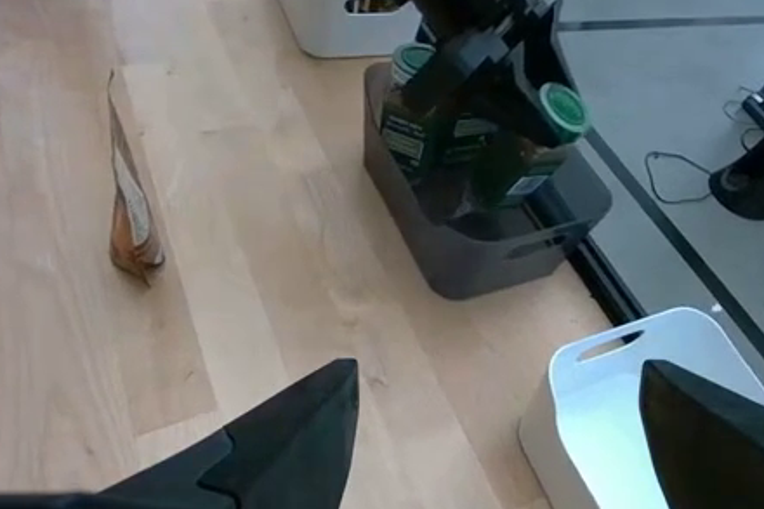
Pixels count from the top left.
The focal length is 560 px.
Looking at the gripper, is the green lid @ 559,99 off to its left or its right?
right
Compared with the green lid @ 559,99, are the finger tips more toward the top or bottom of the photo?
bottom
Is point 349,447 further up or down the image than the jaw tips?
down
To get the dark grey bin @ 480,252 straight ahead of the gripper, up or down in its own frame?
down
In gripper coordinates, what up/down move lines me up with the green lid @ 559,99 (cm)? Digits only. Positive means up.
3.7
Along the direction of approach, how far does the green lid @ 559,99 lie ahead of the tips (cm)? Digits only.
31.6
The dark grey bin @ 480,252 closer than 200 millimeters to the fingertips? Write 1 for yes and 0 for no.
0
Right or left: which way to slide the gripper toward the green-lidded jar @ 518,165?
right
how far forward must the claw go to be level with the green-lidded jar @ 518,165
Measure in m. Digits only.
0.323
